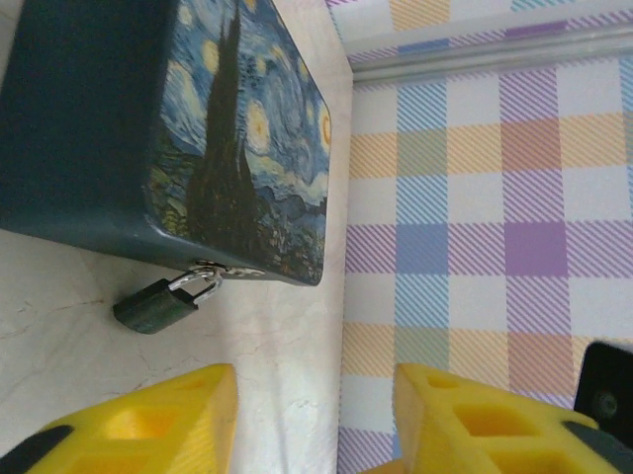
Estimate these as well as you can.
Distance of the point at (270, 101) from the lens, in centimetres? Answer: That's 18 cm.
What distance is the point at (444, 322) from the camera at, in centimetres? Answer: The point at (444, 322) sits about 64 cm away.
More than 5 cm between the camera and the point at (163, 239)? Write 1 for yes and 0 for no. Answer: 1
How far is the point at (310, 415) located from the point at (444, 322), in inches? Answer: approx 11 in
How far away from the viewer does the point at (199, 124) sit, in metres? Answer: Maybe 0.13 m.
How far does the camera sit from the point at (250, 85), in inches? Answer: Roughly 6 in from the viewpoint.
